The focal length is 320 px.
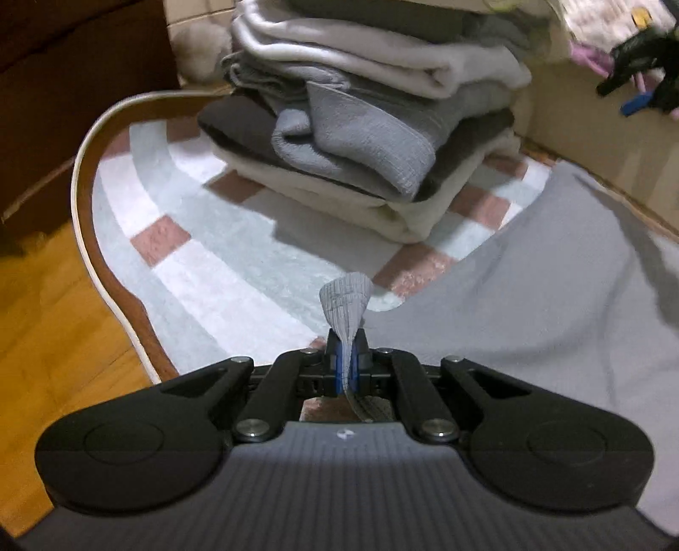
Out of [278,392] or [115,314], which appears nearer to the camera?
[278,392]

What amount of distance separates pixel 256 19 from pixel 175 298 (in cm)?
26.4

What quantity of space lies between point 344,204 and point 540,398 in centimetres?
24.4

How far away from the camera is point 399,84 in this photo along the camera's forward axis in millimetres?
179

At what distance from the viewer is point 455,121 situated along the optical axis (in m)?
0.199

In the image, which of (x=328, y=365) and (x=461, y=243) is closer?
(x=328, y=365)

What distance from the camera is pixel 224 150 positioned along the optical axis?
0.305 m

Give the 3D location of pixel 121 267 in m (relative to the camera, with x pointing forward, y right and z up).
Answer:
(0.270, -0.228, -0.004)

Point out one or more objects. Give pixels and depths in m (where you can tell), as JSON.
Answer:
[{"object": "grey garment", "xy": [551, 288]}, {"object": "rug", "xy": [220, 254], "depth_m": 0.280}]

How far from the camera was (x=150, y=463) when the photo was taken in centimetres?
4.3

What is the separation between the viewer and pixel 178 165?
1.306 ft

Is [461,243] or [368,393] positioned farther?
[461,243]

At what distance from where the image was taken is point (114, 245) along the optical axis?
0.290 meters

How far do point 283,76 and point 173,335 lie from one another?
23.1cm

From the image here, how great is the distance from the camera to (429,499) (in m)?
0.041

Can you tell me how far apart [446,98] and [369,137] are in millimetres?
63

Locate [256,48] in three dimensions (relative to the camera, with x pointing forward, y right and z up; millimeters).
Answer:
(226, -76, 190)

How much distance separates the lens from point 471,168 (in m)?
0.320
